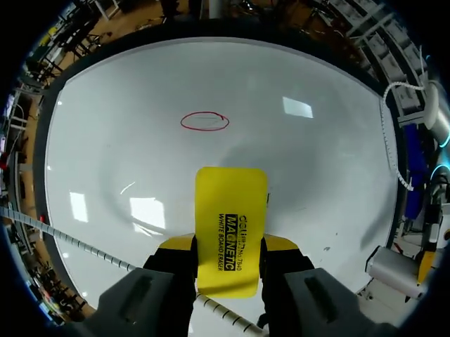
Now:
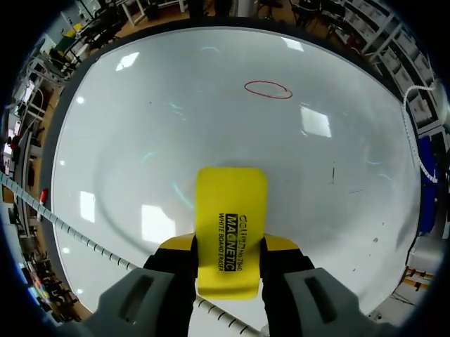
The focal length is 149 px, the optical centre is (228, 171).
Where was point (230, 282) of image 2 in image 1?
moved
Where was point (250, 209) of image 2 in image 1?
moved
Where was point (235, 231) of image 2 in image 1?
moved
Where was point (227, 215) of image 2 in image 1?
moved
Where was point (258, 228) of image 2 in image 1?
moved
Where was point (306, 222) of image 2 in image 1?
hidden
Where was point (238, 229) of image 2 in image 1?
moved
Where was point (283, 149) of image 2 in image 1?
hidden
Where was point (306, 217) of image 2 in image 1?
hidden
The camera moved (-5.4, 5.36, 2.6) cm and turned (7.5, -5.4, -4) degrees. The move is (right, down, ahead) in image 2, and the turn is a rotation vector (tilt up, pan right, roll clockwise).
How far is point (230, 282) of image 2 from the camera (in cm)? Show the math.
Same point in image 1: it moved, so can't triangulate
Depth by eye ≈ 8.3 cm
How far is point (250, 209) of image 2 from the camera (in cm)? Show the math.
Same point in image 1: it moved, so can't triangulate
Depth by eye ≈ 9.0 cm
